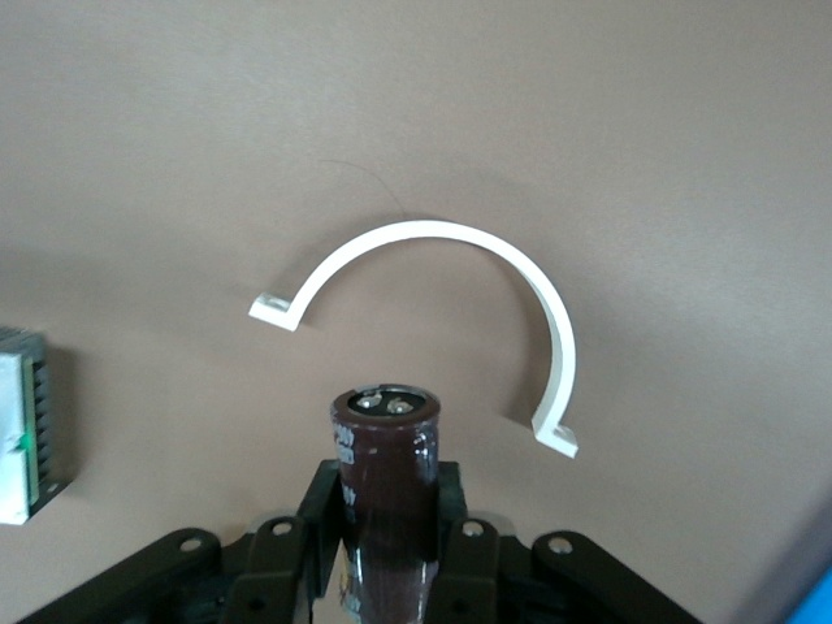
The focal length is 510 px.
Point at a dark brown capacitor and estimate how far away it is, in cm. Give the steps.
Location: (385, 423)
Opposite edges: (345, 504), (436, 504)
Size in the image = 436 - 345 = 91 px
Real size: about 2.4 cm
Distance from the camera = focal length * real size / size in the image = 510 * 2.4 / 91 = 13.5 cm
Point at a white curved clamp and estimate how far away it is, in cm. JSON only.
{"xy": [269, 308], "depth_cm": 26.2}
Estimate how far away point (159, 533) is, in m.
0.321
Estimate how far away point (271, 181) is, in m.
0.270
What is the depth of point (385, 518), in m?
0.127
